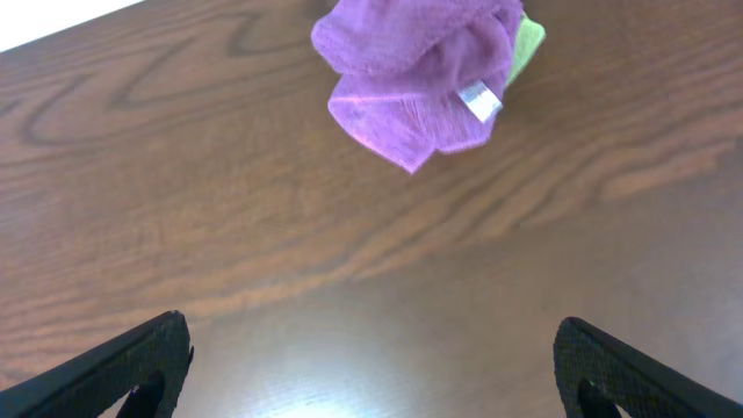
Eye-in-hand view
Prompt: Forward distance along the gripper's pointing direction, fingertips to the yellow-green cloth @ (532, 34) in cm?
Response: 28.4 centimeters.

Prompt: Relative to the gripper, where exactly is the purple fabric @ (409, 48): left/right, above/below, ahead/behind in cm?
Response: Right 3.1 centimeters / up 6.2 centimeters / forward 25.0 centimeters.

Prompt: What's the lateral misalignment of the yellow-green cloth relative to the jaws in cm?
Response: Right 14.0 centimeters.

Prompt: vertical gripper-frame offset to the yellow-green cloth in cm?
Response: Up 7.3 centimeters.

